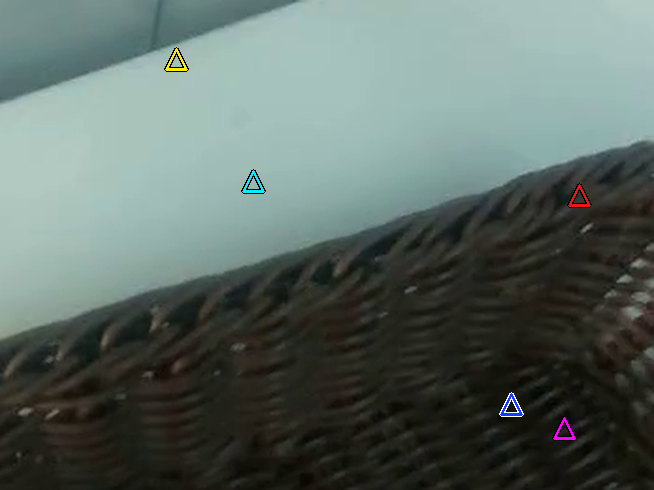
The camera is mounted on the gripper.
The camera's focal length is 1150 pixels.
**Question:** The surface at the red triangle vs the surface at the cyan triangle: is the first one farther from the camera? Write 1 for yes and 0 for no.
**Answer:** 0

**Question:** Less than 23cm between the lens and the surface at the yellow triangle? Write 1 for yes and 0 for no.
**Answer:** 0

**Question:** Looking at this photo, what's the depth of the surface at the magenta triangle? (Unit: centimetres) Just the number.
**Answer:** 33.2

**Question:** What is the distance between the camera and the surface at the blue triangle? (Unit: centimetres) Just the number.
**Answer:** 33.2

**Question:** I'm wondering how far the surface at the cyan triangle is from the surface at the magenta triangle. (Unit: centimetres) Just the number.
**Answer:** 11.8

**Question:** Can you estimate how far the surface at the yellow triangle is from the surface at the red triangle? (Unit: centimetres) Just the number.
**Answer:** 13.8

